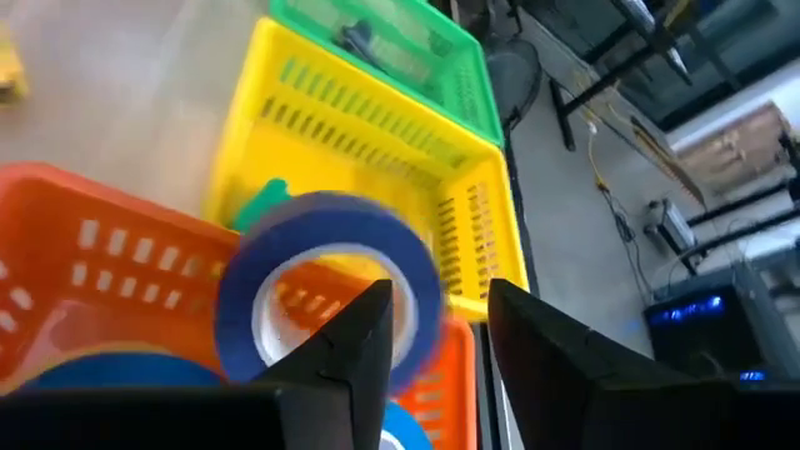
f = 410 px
> The green basket seen at x=423, y=55 is where the blue tape roll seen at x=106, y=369 has to end up. Which way does it move, left or right?
a) left
b) right
b
> Toward the yellow basket seen at x=326, y=131, how far does the blue tape roll seen at x=106, y=369 need to go in each camera direction: left/right, up/down, forward/back?
a) left by 3.0cm, up by 8.8cm, forward by 12.5cm
b) right by 3.0cm, up by 8.8cm, forward by 12.5cm
c) right by 3.0cm, down by 8.8cm, forward by 12.5cm
d) left by 3.0cm, down by 8.8cm, forward by 12.5cm
b
> To end up at the orange basket seen at x=113, y=261, should the green basket seen at x=423, y=55 be nudged left or right?
a) right
b) left
b
> The orange basket seen at x=113, y=261 is fixed in place. Closer to the camera or farther from it: which way does the yellow basket seen at x=326, y=131 have to go to reach it?
a) farther
b) closer
b
> The green basket seen at x=423, y=55 stays put; to reach it, must the blue tape roll move farther from the camera or closer to it?
a) farther
b) closer
a
> To reach the orange basket seen at x=113, y=261 in this image, which way should the yellow basket seen at x=326, y=131 go vertically?
a) down
b) up
a
